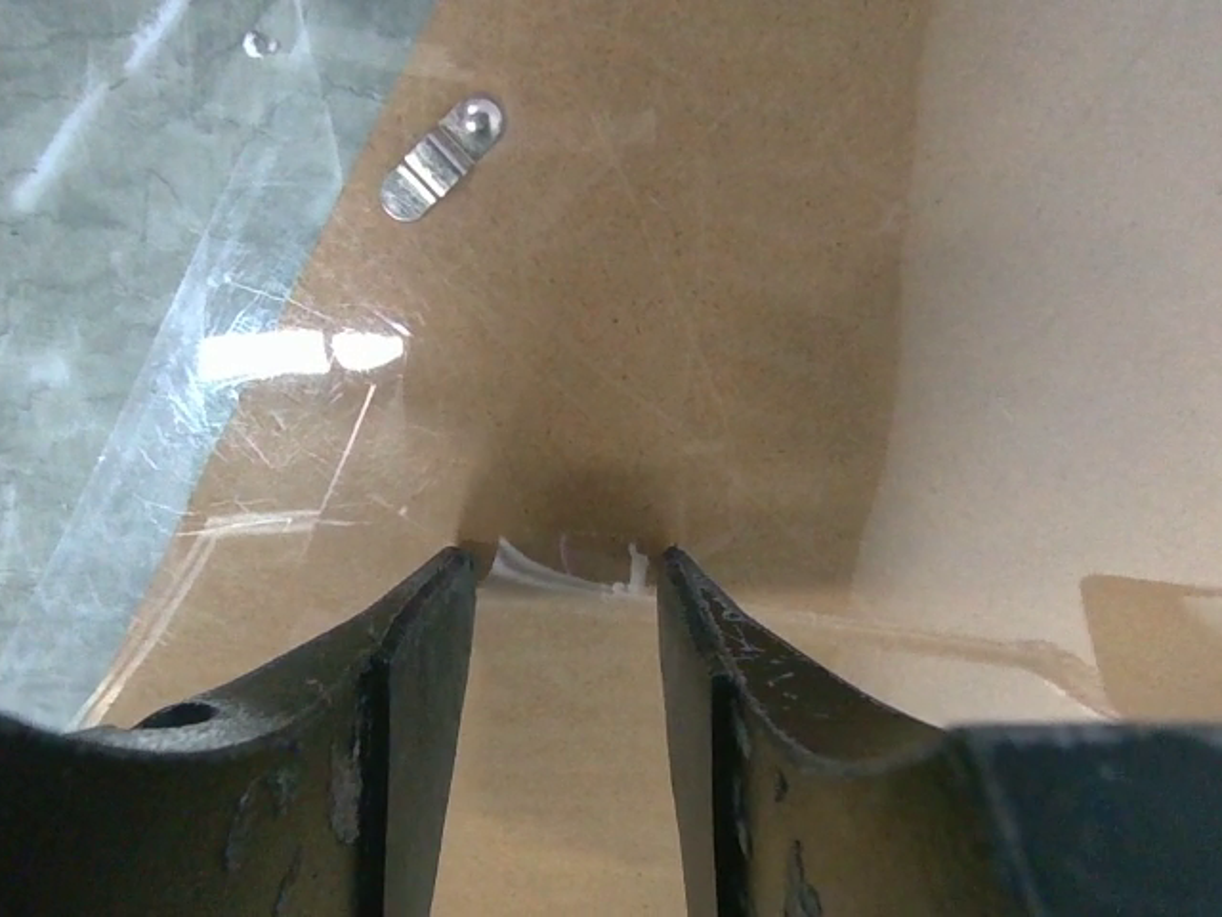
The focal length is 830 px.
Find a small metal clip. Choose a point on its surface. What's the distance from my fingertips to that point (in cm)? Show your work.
Where the fingertips would meet: at (563, 560), depth ≈ 14.9 cm
Small metal clip: at (466, 132), depth ≈ 12.3 cm
Ahead = object depth - fingertip depth = 12.3 - 14.9 = -2.6 cm
Right of the fingertips ≈ -1.3 cm
Down from the fingertips ≈ -6.7 cm
Total distance = √(ahead² + right² + down²) = √((-2.6)² + (-1.3)² + (-6.7)²) = 7.3 cm
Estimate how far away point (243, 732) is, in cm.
6.7
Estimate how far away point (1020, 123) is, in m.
0.12
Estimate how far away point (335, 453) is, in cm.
14.5
